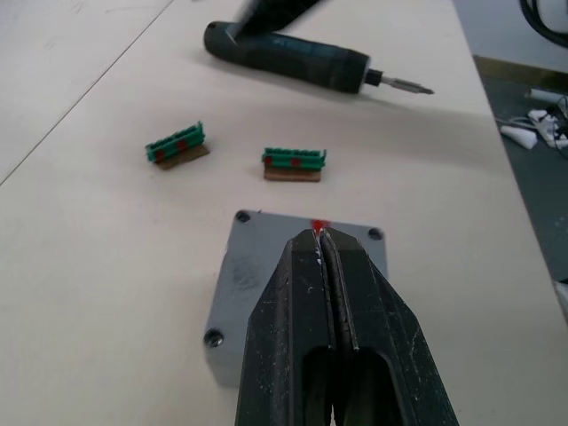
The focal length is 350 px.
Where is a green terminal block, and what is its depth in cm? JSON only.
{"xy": [169, 146], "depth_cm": 24.9}
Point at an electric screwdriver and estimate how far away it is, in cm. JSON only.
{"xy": [338, 68], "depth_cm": 30.3}
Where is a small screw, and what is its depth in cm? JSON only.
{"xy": [214, 337], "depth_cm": 13.5}
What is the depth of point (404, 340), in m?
0.059
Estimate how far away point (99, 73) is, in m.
0.321
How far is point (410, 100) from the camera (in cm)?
33.2
